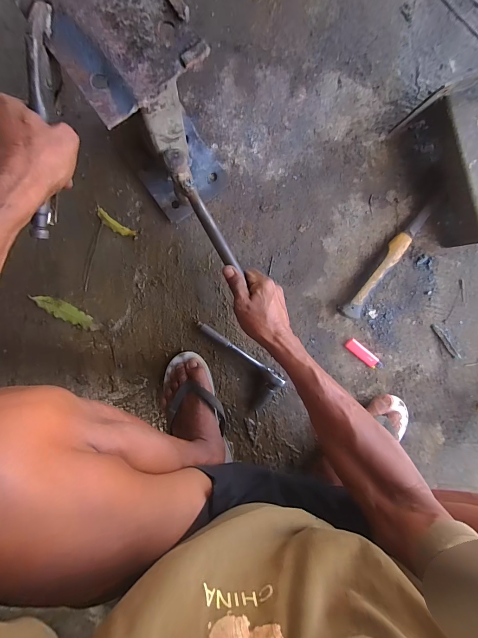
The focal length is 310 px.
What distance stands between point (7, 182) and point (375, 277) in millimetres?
517

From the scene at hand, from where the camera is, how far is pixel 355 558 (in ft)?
0.85

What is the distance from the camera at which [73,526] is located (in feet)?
0.71

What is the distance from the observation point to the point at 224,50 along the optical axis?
51.4 centimetres

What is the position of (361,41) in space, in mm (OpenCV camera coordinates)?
(208, -471, 519)

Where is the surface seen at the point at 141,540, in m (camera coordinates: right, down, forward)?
(-0.087, 0.198, 0.273)

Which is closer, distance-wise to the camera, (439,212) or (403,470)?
(403,470)

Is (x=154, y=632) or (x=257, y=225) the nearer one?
(x=154, y=632)

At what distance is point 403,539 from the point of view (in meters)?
0.29

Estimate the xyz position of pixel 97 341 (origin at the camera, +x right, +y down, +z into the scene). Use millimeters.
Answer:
(-258, 41, 558)

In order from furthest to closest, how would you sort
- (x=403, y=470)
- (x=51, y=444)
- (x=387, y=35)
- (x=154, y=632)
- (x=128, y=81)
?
(x=387, y=35) > (x=403, y=470) > (x=128, y=81) > (x=51, y=444) > (x=154, y=632)

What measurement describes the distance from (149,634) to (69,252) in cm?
52.5

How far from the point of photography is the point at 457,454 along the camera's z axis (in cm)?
60.1

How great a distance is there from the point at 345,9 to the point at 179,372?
67.6cm

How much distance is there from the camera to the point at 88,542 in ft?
0.75

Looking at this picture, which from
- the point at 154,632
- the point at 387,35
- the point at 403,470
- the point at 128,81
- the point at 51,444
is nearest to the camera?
the point at 154,632

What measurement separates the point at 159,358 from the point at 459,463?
0.62 meters

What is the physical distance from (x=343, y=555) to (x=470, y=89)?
0.62 m

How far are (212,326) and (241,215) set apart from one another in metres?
0.21

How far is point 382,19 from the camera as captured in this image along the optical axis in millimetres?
514

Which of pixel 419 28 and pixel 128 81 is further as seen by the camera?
pixel 419 28

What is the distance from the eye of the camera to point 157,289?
21.81 inches

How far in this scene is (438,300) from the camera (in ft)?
1.88
